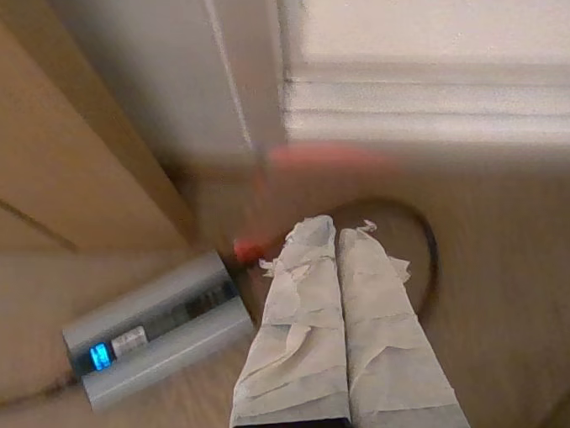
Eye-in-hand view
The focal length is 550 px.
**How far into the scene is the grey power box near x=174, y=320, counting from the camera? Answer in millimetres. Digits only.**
676

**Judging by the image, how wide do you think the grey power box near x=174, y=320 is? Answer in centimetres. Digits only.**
11.2

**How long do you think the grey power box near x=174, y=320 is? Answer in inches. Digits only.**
8.7

